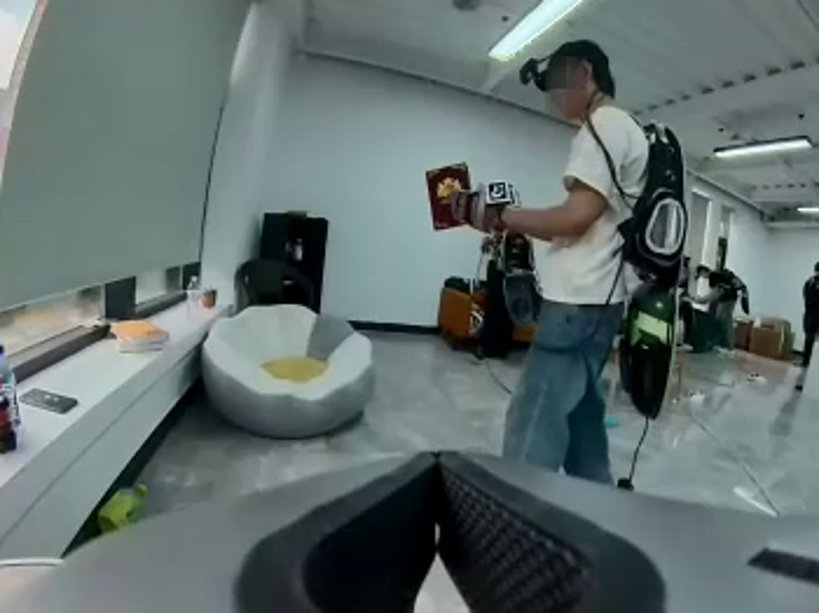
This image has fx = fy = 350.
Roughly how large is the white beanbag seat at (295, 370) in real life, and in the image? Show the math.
Actual size ≈ 75.3 cm
Opposite edges: (204, 370), (370, 370)
Size in pixels = 370 − 204 = 166 px
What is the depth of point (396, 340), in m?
3.29
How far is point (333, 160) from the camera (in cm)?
316.9
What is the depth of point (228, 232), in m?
2.15
